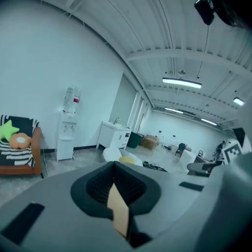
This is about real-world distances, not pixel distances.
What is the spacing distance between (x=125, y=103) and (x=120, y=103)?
337 millimetres

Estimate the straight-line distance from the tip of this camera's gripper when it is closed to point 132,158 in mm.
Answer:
1669

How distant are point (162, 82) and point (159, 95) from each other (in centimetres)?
135.5

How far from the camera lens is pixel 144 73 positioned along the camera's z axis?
241.0 cm

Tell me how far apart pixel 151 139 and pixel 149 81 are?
9.322 ft

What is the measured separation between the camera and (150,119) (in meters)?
5.737

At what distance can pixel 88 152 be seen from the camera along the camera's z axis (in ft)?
5.201

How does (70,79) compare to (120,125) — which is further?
(120,125)

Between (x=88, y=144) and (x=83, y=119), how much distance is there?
71.5cm

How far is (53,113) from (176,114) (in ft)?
20.417

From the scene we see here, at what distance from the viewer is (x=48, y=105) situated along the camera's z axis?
0.765 meters

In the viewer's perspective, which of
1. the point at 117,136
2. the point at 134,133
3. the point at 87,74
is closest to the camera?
the point at 87,74

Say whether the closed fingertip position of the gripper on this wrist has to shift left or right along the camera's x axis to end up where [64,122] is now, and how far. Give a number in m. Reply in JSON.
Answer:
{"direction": "left", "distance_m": 0.909}

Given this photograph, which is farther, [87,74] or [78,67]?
[87,74]

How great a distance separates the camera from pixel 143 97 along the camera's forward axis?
160.52 inches

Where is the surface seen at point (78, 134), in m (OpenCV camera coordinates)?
(-1.041, 0.184, 1.398)

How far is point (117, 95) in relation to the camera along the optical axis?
2.318m

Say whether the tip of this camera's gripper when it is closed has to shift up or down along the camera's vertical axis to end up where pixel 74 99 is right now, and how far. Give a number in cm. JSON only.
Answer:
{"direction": "up", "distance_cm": 47.1}

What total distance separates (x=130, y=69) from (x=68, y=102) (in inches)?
92.82

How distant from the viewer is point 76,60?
0.868m

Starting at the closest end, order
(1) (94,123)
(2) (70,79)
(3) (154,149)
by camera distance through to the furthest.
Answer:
(2) (70,79) → (1) (94,123) → (3) (154,149)

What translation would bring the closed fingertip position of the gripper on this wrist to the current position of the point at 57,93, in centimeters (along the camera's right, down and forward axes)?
(-108.7, -59.2, 72.2)

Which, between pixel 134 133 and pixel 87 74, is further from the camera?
pixel 134 133

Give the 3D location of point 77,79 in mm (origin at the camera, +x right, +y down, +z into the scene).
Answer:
(-861, -882, 1036)

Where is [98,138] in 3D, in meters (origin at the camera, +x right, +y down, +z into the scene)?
(-0.752, 0.354, 1.939)

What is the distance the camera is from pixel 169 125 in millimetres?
5142

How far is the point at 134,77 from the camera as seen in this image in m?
2.579
